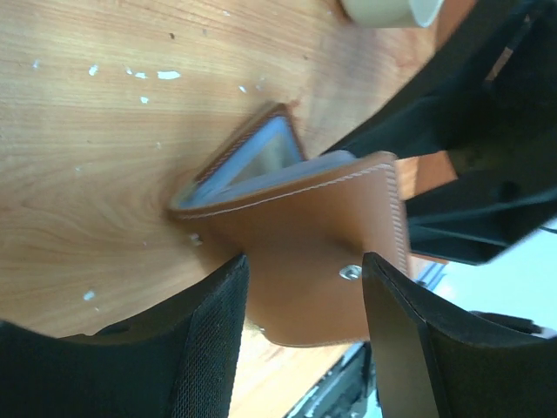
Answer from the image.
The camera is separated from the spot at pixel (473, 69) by 6.1 in.
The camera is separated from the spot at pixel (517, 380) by 1.7 in.
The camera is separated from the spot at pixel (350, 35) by 9.1 in.
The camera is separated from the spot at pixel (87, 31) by 4.3 in.
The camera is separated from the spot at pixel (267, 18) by 6.6 in.
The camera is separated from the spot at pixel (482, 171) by 5.6 in.
